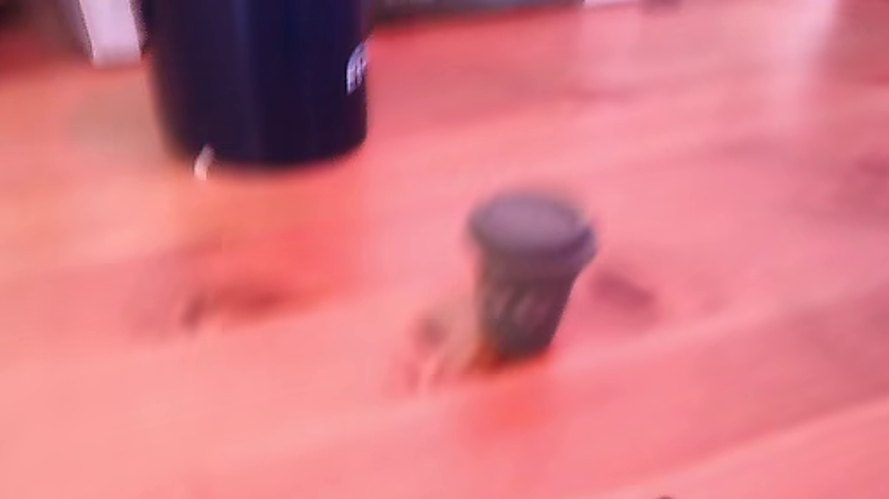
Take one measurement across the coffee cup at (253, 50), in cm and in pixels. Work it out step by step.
Actual span ≈ 7.7 cm
Endpoints: (142, 50), (364, 50)
Span in pixels = 364 - 142 = 222 px
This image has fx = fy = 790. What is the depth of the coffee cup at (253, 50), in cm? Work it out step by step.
Distance from the camera = focal length * actual span / span in pixels = 790 * 7.7 / 222 = 27.4 cm
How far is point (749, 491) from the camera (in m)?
0.20
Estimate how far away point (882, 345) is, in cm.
23.9
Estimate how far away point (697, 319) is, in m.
0.24
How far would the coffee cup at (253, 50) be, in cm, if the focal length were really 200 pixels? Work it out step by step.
Distance from the camera = focal length * actual span / span in pixels = 200 * 7.7 / 222 = 6.9 cm
